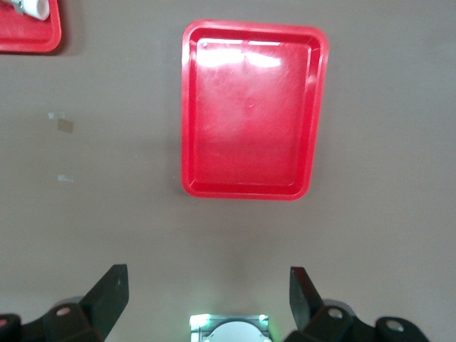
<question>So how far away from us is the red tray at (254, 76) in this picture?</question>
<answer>53.3 cm</answer>
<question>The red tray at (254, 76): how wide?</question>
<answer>26.1 cm</answer>
